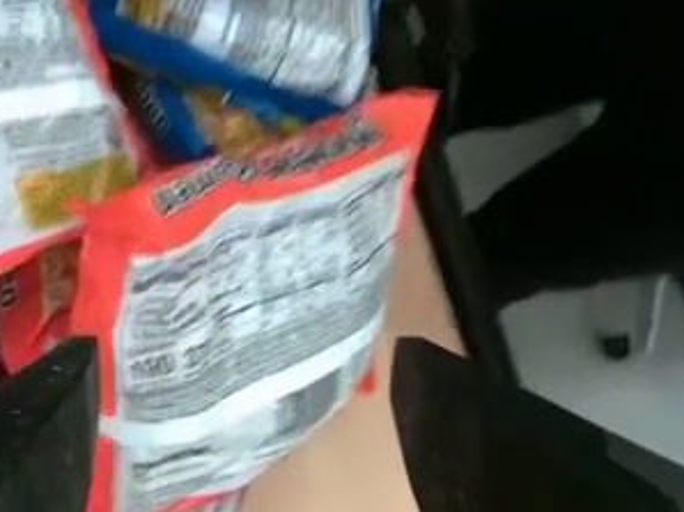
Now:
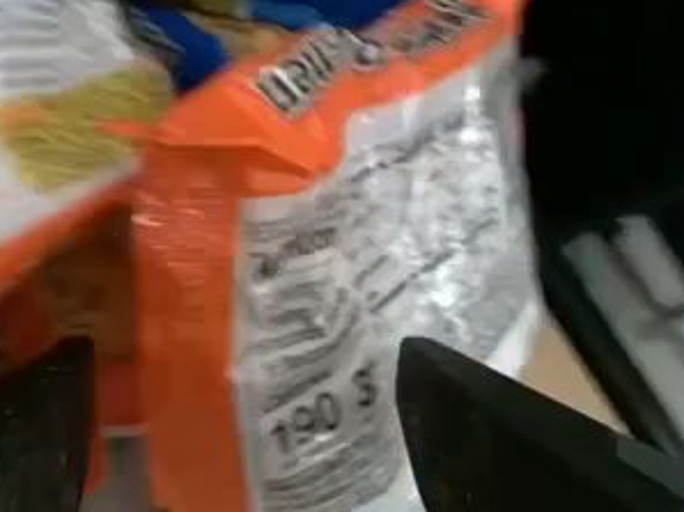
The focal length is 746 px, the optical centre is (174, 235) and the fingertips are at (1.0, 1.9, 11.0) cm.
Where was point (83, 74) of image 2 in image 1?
[77, 160]
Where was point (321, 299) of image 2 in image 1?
[172, 306]
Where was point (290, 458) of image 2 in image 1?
[139, 382]
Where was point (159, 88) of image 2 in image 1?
[122, 169]
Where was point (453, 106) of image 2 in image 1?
[306, 211]
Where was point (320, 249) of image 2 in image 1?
[177, 281]
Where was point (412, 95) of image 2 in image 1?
[276, 199]
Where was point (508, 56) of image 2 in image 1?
[398, 166]
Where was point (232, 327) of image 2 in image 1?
[117, 313]
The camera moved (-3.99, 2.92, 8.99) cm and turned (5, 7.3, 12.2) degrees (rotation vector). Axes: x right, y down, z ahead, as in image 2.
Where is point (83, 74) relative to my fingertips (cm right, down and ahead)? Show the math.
Match in image 1: (77, 160)
Lens distortion: small
Corrected for the turn = (77, 160) rotated by (-5, -7.3, -12.2) degrees = (-28, 257)
Disparity in y = 257 − 74 = 183 px
Pixels from centre = 257 − 235 = 22 px
Depth = (focal length × move down − pixels from centre × move ahead) ÷ disparity = (746 × 2.92 − 22 × 8.99) ÷ 183 = (2178.32 − 197.78) ÷ 183 = 1980.54 ÷ 183 = 10.8 cm
Right of the camera = (x − centre x) × depth ÷ focal length = (83 − 174) × 10.8 ÷ 746 = -1.3 cm
Down from the camera = (y − centre y) × depth ÷ focal length = (74 − 235) × 10.8 ÷ 746 = -2.3 cm
Offset = (right, down, depth) − fingertips = (-1.3, -2.3, 10.8) − (1.0, 1.9, 11.0) = (-2.3, -4.2, -0.2) cm
Would the fingertips close on that exact spot? no
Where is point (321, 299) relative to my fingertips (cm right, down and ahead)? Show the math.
Match in image 1: (172, 306)
Lens distortion: small
Corrected for the turn = (172, 306) rotated by (-5, -7.3, -12.2) degrees = (99, 382)
Disparity in x = 99 − 321 = -222 px
Pixels from centre = 99 − 174 = -75 px
Depth = (focal length × move right − pixels from centre × move ahead) ÷ disparity = (746 × (-3.99) − (-75) × 8.99) ÷ (-222) = (-2976.54 − (-674.25)) ÷ (-222) = -2302.29 ÷ (-222) = 10.4 cm
Right of the camera = (x − centre x) × depth ÷ focal length = (321 − 174) × 10.4 ÷ 746 = 2.0 cm
Down from the camera = (y − centre y) × depth ÷ focal length = (299 − 235) × 10.4 ÷ 746 = 0.9 cm
Offset = (right, down, depth) − fingertips = (2.0, 0.9, 10.4) − (1.0, 1.9, 11.0) = (1.0, -1.0, -0.6) cm
Would the fingertips close on that exact spot? maybe
